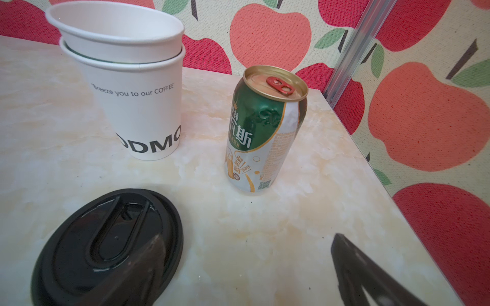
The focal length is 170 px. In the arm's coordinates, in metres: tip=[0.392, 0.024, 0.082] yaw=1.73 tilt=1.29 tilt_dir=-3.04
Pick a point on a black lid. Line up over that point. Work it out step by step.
Black lid: pixel (106, 231)
Spot straight below the gripper: (229, 275)
Gap right in the image ≈ -0.094 m
Gap up in the image ≈ 0.018 m
Image right, in the arm's axes = (cos(yaw), sin(yaw)) = (cos(1.73), sin(1.73)) = (-0.159, 0.987)
Image up, in the arm's axes = (-sin(yaw), cos(yaw)) = (-0.987, -0.159)
Move = gap right * image right + gap up * image up = -0.094 * (-0.159, 0.987) + 0.018 * (-0.987, -0.159) = (-0.003, -0.096) m
New position = tip + move = (0.392, 0.024) + (-0.003, -0.096) = (0.389, -0.072) m
Distance to move = sqrt((-0.003)^2 + (-0.096)^2) = 0.096 m
Already lined up (within 0.02 m)? 0.096 >= 0.02, so no
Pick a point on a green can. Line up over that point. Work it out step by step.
Green can: pixel (271, 91)
Spot straight below the gripper: (229, 275)
Gap right in the image ≈ 0.012 m
Gap up in the image ≈ 0.085 m
Image right, in the arm's axes = (cos(yaw), sin(yaw)) = (cos(1.73), sin(1.73)) = (-0.159, 0.987)
Image up, in the arm's axes = (-sin(yaw), cos(yaw)) = (-0.987, -0.159)
Move = gap right * image right + gap up * image up = 0.012 * (-0.159, 0.987) + 0.085 * (-0.987, -0.159) = (-0.086, -0.002) m
New position = tip + move = (0.392, 0.024) + (-0.086, -0.002) = (0.306, 0.022) m
Distance to move = sqrt((-0.086)^2 + (-0.002)^2) = 0.086 m
Already lined up (within 0.02 m)? 0.086 >= 0.02, so no
